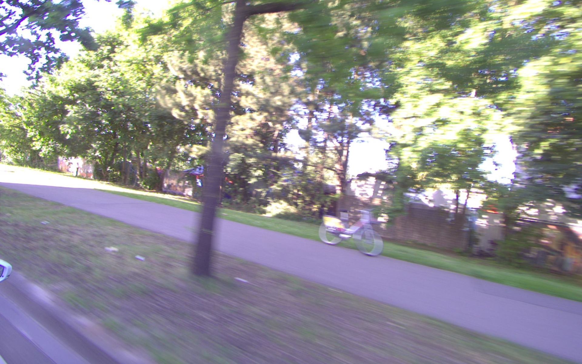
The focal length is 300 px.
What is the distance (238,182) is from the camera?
20059mm

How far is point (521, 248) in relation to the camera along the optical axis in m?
11.8

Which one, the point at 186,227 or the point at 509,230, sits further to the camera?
the point at 509,230

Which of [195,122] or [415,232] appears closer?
[415,232]

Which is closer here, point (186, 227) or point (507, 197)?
point (186, 227)

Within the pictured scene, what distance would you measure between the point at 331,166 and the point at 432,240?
261 inches

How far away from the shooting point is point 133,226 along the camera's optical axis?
22.5 feet

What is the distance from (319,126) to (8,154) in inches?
1606

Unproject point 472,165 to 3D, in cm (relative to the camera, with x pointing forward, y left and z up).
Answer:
(956, -575, 75)

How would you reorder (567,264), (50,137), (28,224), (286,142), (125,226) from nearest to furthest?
1. (28,224)
2. (125,226)
3. (567,264)
4. (286,142)
5. (50,137)

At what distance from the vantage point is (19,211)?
23.0 feet

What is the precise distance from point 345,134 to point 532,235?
7.85 metres

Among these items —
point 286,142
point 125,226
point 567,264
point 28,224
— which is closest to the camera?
point 28,224

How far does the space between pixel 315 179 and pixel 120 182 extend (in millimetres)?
20815

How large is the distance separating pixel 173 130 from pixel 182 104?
1906mm

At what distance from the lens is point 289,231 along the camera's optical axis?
8.69 m

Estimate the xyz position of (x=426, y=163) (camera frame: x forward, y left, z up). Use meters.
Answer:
(9.24, -4.13, 0.79)

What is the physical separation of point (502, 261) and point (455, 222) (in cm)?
221

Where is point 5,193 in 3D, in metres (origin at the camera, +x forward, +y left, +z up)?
(9.45, 9.05, -0.11)

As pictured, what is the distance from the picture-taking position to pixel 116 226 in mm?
6703

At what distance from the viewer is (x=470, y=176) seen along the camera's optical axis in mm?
9389

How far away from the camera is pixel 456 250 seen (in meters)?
12.8

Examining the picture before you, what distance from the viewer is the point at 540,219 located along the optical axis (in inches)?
540
